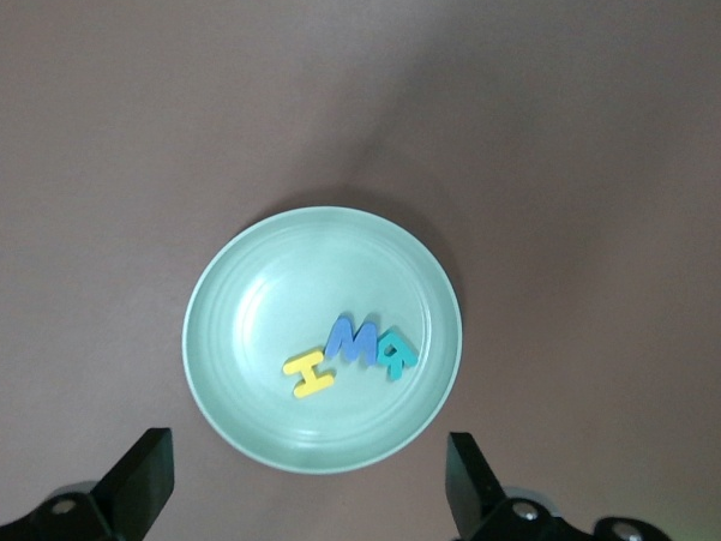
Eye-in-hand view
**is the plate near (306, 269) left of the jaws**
Yes.

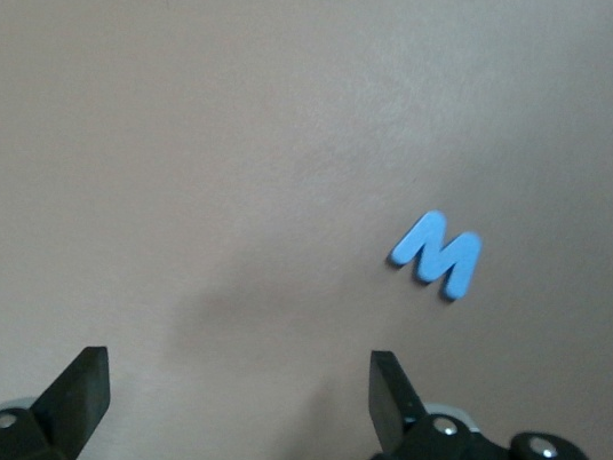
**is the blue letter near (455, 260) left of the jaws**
No.

